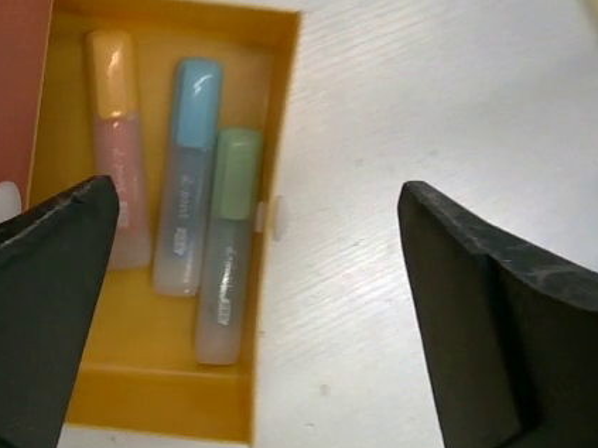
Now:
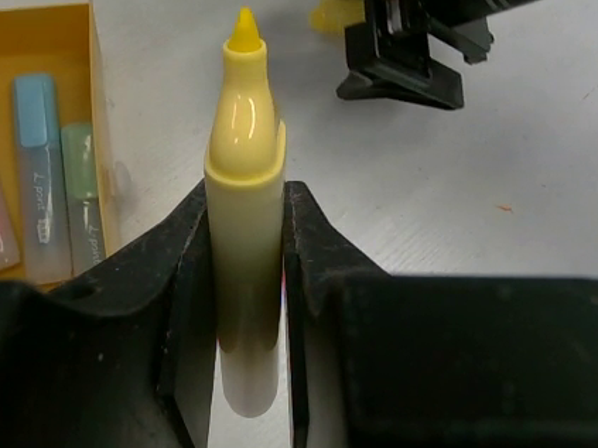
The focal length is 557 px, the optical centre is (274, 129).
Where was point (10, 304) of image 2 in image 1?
on the gripper
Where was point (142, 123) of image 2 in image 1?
[303, 139]
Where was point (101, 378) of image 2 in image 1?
on the gripper
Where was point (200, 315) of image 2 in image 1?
on the gripper
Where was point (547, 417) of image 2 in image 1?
on the gripper
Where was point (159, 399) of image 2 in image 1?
on the gripper
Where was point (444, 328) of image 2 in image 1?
on the gripper
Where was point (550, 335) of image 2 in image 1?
on the gripper
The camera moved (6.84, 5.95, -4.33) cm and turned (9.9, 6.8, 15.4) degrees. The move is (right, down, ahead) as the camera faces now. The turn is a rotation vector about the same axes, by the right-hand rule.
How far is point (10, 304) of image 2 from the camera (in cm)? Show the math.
Match in image 1: it moves with the camera, so can't triangulate
Depth by eye ~ 3.6 cm
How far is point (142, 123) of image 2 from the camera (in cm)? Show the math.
Match in image 1: (303, 139)
Lens distortion: small
Without the rotation = (303, 139) rotated by (-9.9, -6.8, -15.4) degrees = (252, 236)
Shift in y = 236 - 123 = 113 px
Pixels from centre = 236 - 129 = 107 px
Depth = (focal length * move down - pixels from centre * move ahead) / shift = (557 * 5.95 - 107 * (-4.33)) / 113 = (3314.15 - (-463.31)) / 113 = 3777.46 / 113 = 33.4 cm
